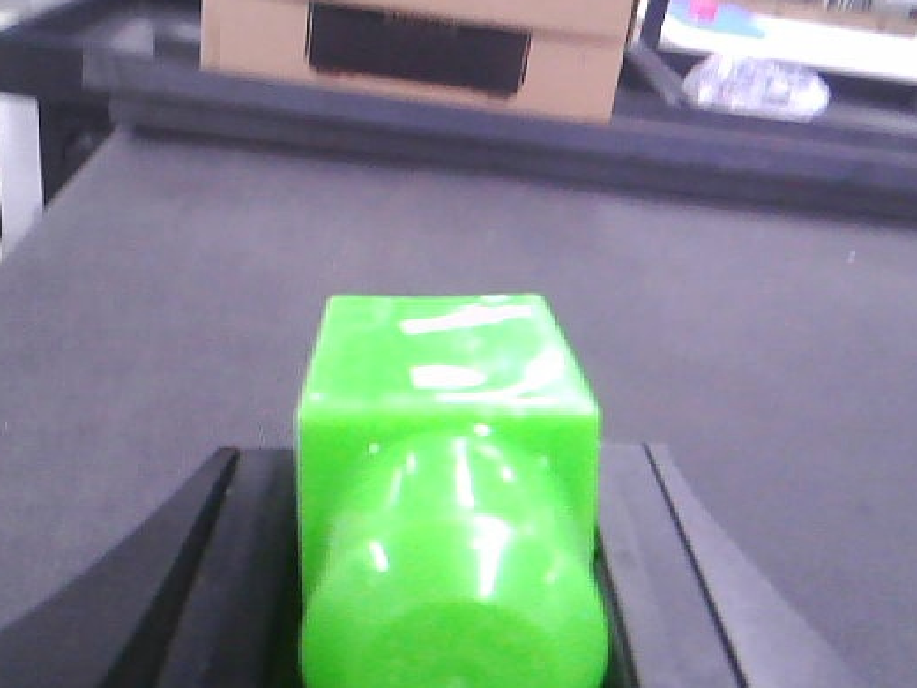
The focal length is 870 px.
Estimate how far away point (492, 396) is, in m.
0.09
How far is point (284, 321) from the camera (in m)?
0.65
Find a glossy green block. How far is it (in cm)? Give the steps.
Pixel: (448, 413)
Endpoints: (300, 508), (597, 505)
Span in pixels = sqrt((597 - 300)^2 + (508 - 505)^2) = 297 px
Real span ≈ 3.1 cm
Depth = focal length * real span / span in pixels = 870 * 3.1 / 297 = 9.1 cm
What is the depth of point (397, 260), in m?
0.76
